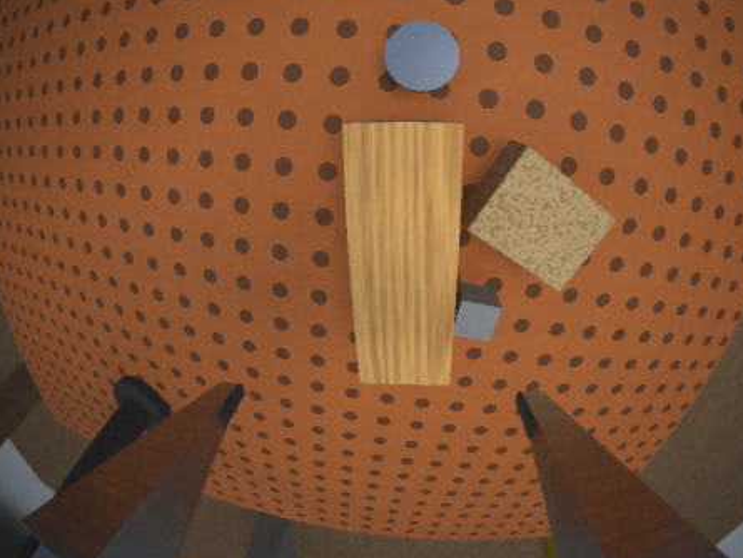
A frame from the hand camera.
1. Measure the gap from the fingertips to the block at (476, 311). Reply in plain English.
171 millimetres.
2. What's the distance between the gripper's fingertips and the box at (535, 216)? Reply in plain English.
158 millimetres in a straight line.
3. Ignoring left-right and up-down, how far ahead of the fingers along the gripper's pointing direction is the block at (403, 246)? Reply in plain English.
Around 112 millimetres forward.
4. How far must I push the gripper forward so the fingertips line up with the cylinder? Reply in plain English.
Looks like 151 millimetres.
